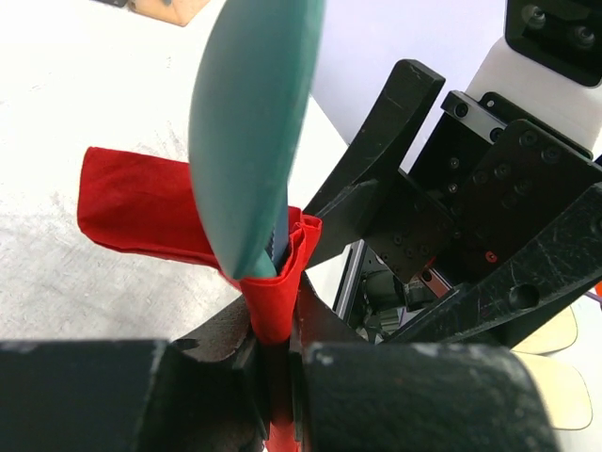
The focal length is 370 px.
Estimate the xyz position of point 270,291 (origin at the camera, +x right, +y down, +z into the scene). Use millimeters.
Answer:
(-6, 13, 79)

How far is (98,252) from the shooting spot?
0.994 ft

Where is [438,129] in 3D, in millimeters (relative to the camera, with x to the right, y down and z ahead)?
(67, -48, 176)

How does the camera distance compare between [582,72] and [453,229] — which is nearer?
[582,72]

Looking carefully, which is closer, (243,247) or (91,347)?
(91,347)

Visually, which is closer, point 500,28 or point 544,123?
point 544,123

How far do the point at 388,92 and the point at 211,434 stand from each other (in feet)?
0.510

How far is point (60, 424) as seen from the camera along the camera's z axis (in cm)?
2.9

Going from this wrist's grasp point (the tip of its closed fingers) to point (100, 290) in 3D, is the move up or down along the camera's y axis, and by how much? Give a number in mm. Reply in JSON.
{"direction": "down", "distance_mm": 31}

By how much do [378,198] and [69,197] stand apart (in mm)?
253

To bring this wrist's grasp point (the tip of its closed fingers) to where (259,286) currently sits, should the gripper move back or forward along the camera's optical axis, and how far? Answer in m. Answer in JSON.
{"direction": "back", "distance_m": 0.071}

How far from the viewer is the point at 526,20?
0.445 ft

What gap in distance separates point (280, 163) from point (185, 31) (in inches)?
18.88

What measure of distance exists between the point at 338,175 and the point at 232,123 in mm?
109

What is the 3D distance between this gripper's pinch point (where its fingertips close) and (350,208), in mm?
49

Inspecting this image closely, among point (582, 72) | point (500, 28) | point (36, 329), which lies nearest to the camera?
point (582, 72)

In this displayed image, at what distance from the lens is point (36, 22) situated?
32.1 centimetres

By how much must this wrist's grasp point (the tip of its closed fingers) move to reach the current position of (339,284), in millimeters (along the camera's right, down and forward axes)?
(63, 62, 387)

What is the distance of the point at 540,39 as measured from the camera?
0.137 meters

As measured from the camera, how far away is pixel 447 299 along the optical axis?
13.9 cm

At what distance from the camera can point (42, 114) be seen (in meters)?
0.302

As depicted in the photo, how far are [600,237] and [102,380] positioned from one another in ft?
0.449

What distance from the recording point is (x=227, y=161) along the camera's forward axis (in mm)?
70

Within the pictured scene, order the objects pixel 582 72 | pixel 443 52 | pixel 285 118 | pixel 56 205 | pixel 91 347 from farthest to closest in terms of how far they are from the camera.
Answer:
pixel 443 52 > pixel 56 205 > pixel 582 72 > pixel 285 118 > pixel 91 347

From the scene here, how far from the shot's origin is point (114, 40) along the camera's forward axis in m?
0.375

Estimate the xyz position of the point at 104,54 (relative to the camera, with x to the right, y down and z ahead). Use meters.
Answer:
(-0.192, -0.174, 0.362)

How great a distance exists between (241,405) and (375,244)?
0.543ft
